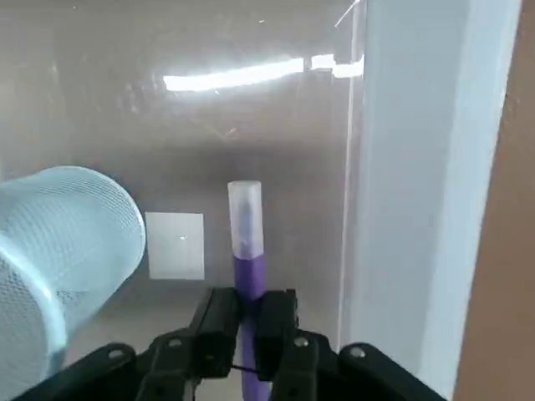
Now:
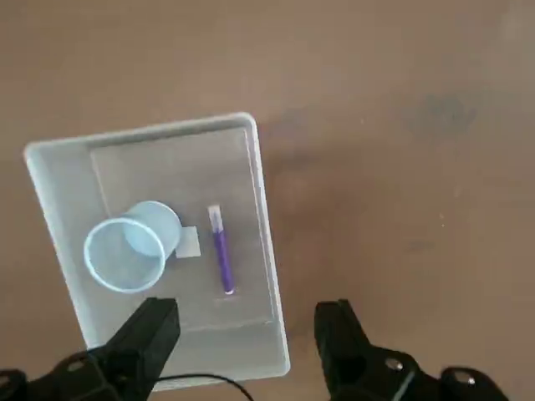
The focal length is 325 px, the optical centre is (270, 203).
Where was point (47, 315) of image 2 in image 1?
out of view
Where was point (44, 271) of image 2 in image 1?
out of view
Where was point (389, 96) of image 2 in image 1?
out of view
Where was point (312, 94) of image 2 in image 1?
out of view
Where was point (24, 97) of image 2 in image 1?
out of view
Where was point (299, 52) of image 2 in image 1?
out of view
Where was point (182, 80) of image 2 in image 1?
out of view
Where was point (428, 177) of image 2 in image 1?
out of view
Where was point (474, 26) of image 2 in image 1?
out of view
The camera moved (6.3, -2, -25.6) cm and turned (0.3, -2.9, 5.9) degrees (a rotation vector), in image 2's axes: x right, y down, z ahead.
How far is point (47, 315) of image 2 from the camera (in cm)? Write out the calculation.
In image 1: out of view, so can't triangulate
Depth: about 48.6 cm
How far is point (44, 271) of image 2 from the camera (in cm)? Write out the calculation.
In image 1: out of view, so can't triangulate
Depth: about 46.8 cm
